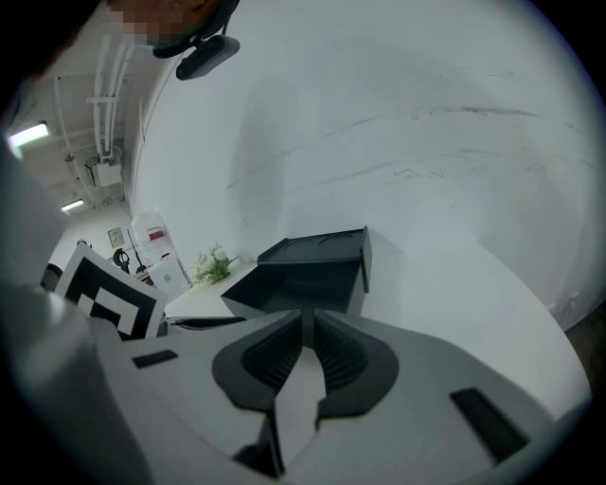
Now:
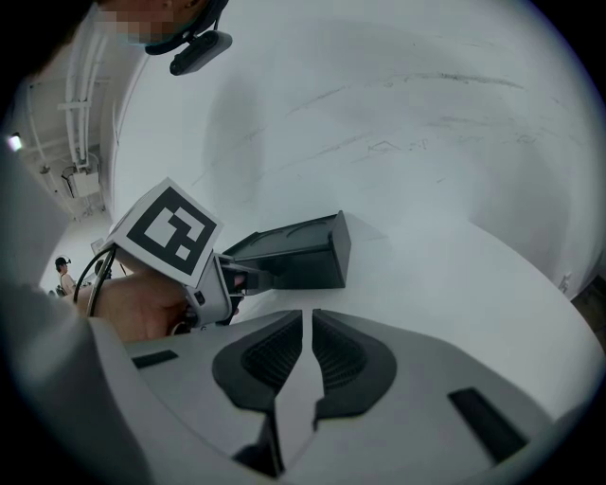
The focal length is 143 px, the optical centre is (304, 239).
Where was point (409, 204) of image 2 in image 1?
[426, 225]
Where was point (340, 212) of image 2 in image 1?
[365, 228]
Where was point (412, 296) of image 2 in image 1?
[425, 305]
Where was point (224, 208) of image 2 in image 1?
[254, 217]
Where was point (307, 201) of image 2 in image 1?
[335, 217]
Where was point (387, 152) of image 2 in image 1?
[410, 179]
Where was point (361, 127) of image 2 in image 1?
[388, 154]
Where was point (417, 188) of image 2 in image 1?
[433, 211]
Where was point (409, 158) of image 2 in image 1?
[429, 185]
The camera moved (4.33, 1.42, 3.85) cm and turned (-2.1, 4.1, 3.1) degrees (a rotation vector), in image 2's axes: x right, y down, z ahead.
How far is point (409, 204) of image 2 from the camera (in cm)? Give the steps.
In image 1: (426, 225)
Lens distortion: too large to triangulate
Depth ≈ 25.1 cm
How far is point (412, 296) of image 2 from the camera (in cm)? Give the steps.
In image 1: (425, 305)
Lens distortion: too large to triangulate
Depth ≈ 16.7 cm
